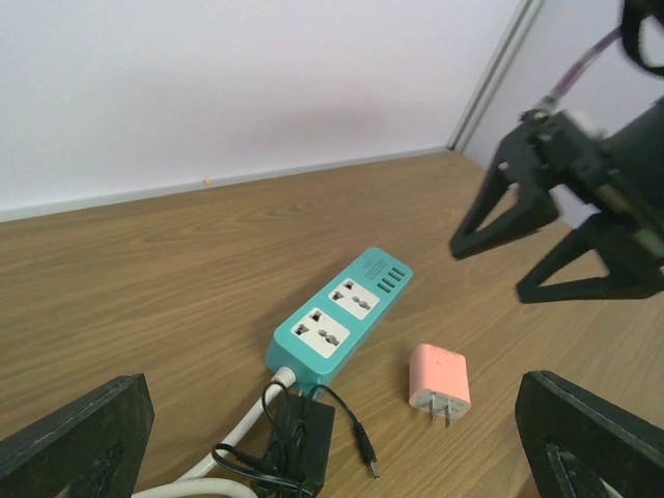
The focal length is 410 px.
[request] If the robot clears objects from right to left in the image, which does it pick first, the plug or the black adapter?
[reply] the plug
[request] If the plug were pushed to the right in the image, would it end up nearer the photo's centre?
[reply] no
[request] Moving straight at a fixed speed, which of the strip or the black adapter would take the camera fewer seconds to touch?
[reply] the black adapter
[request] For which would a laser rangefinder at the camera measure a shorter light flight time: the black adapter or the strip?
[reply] the black adapter
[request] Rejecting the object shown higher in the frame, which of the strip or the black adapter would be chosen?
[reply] the black adapter
